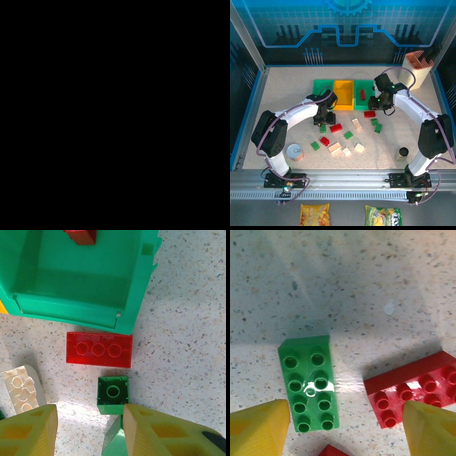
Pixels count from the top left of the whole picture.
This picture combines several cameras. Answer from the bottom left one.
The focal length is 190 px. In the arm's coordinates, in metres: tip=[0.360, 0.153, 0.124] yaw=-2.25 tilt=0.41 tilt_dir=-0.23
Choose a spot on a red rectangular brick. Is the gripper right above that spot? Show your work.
Red rectangular brick: at (99, 349)
Spot straight below the gripper: (108, 367)
Error right in the image ≈ -0.006 m
Error up in the image ≈ 0.022 m
Image right, in the arm's axes = (cos(yaw), sin(yaw)) = (cos(-2.25), sin(-2.25)) = (-0.628, -0.778)
Image up, in the arm's axes = (-sin(yaw), cos(yaw)) = (0.778, -0.628)
Move = error right * image right + error up * image up = -0.006 * (-0.628, -0.778) + 0.022 * (0.778, -0.628) = (0.021, -0.009) m
Goal = tip + move = (0.360, 0.153) + (0.021, -0.009) = (0.381, 0.144) m
Length of the move = sqrt(0.021^2 + (-0.009)^2) = 0.023 m
Lined up (within 0.02 m)? 0.023 >= 0.02, so no
